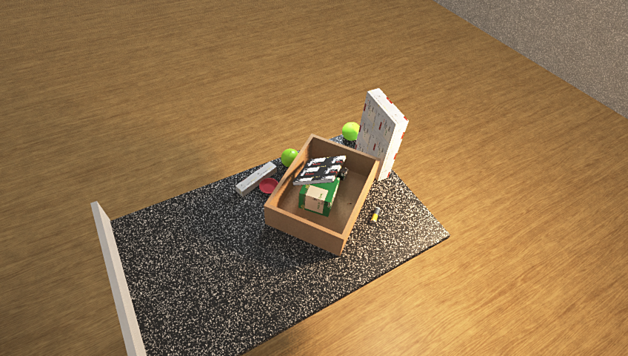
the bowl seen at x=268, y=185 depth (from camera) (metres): 1.5
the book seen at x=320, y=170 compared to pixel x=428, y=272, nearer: book seen at x=320, y=170
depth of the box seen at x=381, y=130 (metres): 1.4
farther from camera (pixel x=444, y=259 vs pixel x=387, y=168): pixel x=444, y=259
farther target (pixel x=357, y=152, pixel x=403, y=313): pixel x=403, y=313
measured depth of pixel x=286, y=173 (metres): 1.3
